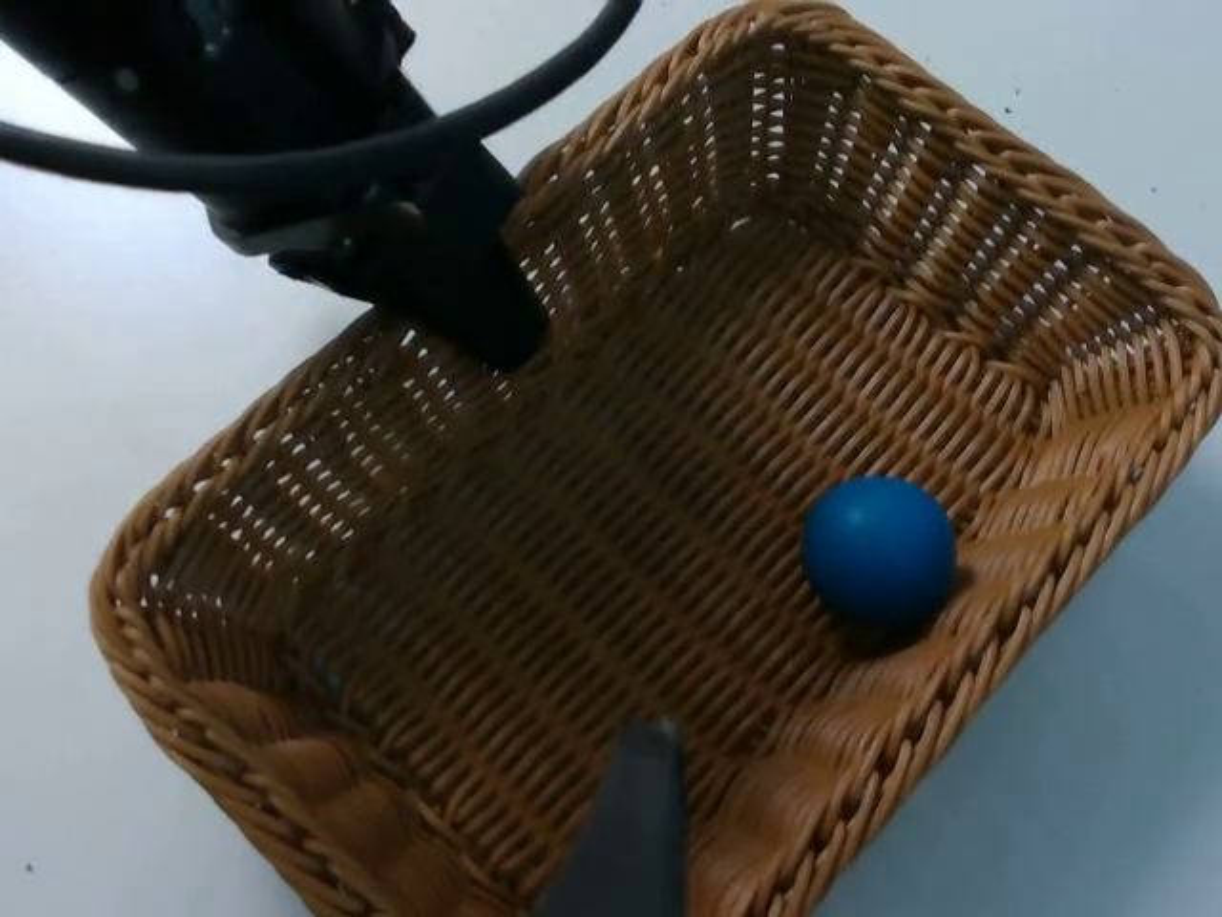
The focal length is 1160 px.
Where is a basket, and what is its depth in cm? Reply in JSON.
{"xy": [392, 612], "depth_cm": 37.0}
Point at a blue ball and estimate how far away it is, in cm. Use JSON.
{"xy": [875, 533], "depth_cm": 33.6}
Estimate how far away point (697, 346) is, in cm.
40.6
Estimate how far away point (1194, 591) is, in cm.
38.3
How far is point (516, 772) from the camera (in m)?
0.351
